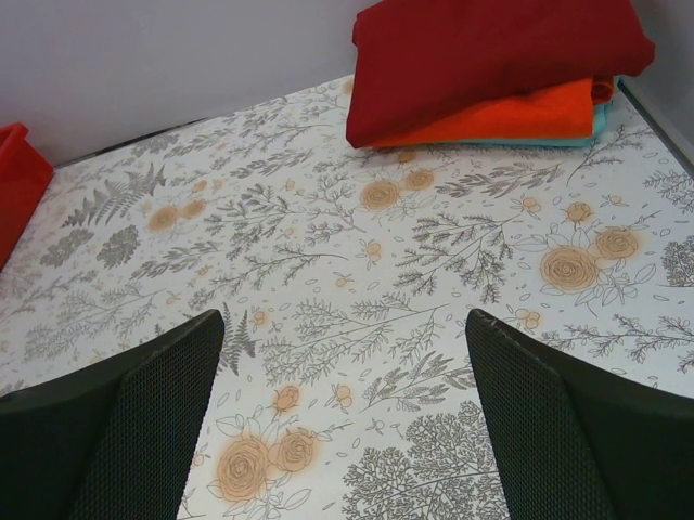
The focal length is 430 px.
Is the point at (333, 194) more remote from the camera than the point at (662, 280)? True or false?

True.

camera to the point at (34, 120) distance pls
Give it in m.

Roughly 0.629m.

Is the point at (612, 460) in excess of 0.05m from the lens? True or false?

True.

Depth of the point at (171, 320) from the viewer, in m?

Roughly 0.402m.

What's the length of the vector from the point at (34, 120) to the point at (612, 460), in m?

Roughly 0.798m.

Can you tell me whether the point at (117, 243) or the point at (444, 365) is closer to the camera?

The point at (444, 365).

